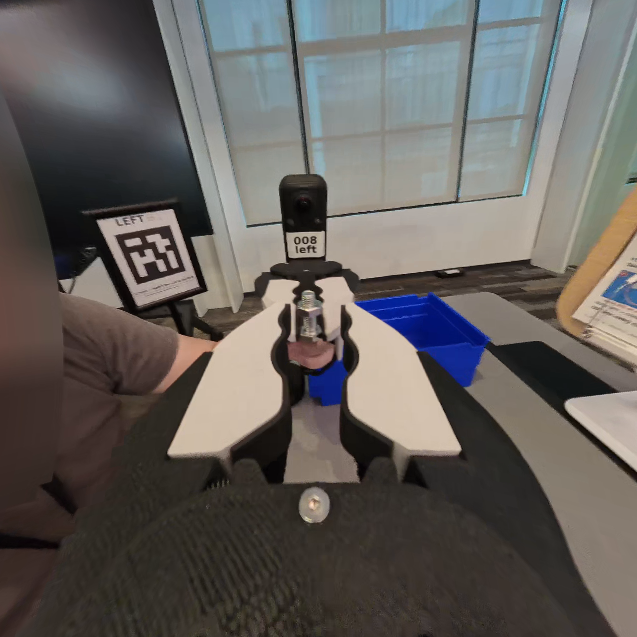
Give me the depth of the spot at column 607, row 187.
2.51 metres
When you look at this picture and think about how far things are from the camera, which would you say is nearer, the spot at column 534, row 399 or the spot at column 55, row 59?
the spot at column 534, row 399
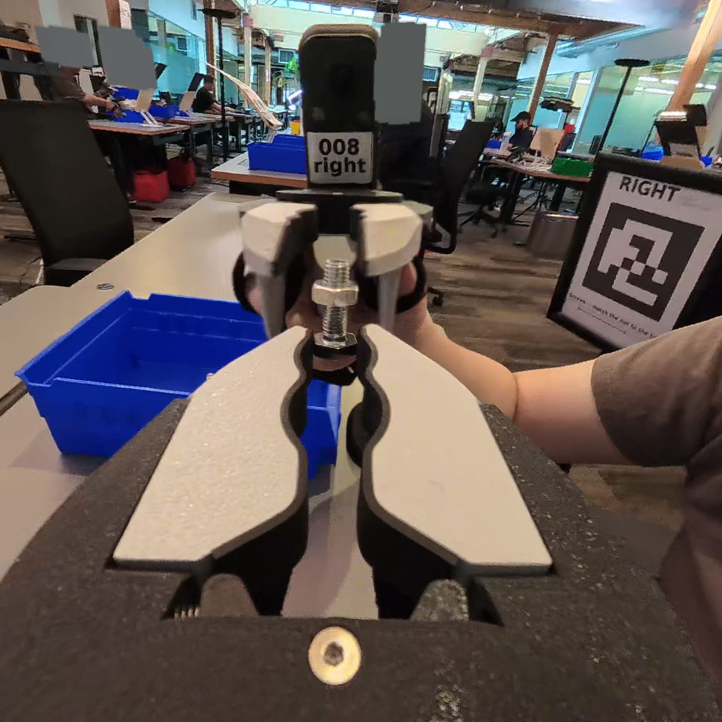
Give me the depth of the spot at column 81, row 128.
1.35 metres
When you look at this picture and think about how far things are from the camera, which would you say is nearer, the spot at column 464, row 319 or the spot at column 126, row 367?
the spot at column 126, row 367
